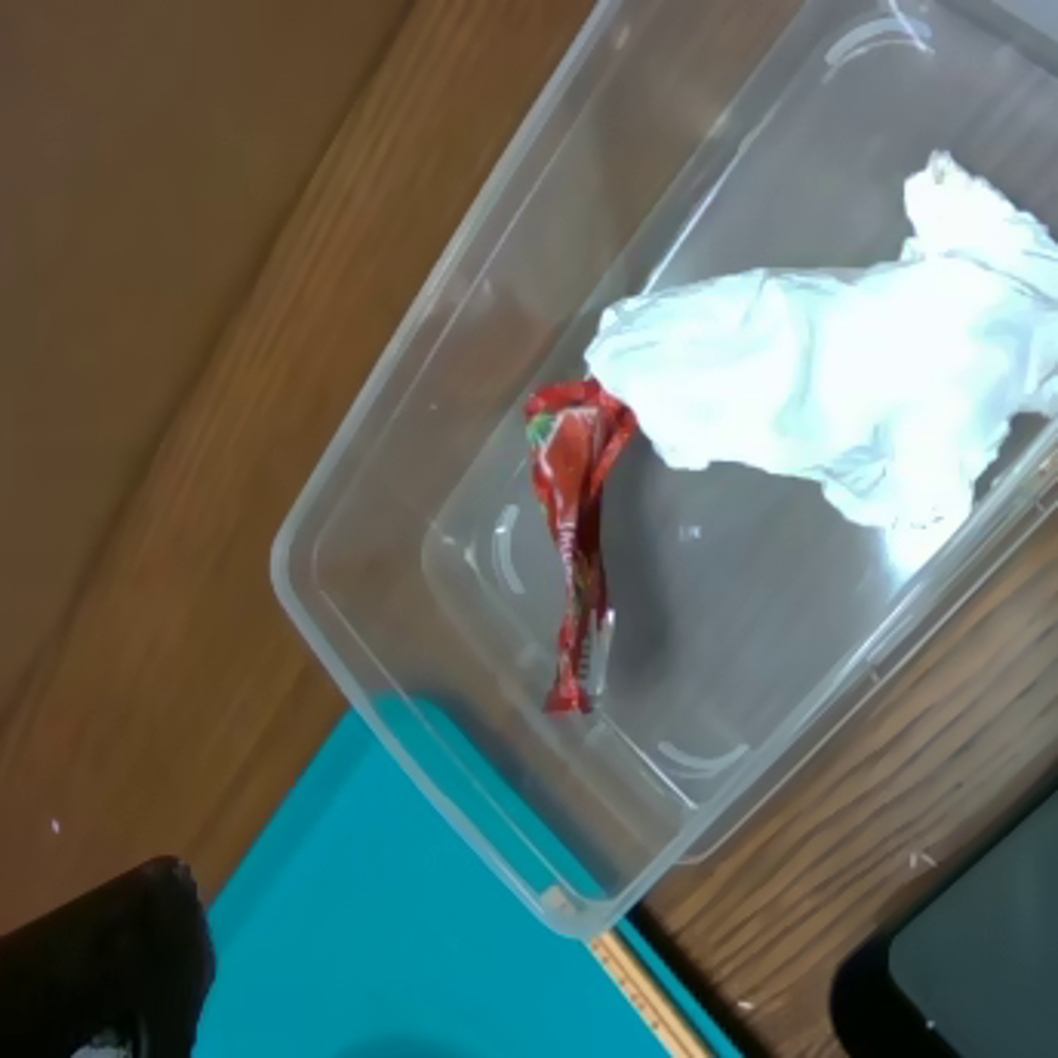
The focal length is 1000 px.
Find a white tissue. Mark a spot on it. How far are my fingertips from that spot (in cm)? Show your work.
Where the fingertips would meet: pixel (678, 916), depth ≈ 9.5 cm
White tissue: pixel (844, 379), depth ≈ 33.7 cm
Forward = object depth - fingertip depth = 33.7 - 9.5 = 24.2 cm
Right of the fingertips ≈ 5.6 cm
Down from the fingertips ≈ -9.2 cm
Straight-line distance = √(forward² + right² + down²) = √(24.2² + 5.6² + (-9.2)²) = 26.5 cm
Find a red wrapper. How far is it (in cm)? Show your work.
Pixel: (576, 416)
Edges: (581, 382), (581, 711)
Size in pixels = 711 - 382 = 329 px
True size ≈ 13.2 cm
Depth = focal length · true size / size in pixels = 1000 · 13.2 / 329 = 40.1 cm
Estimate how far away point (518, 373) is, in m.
0.415
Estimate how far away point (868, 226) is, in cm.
36.8
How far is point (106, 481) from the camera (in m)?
0.545
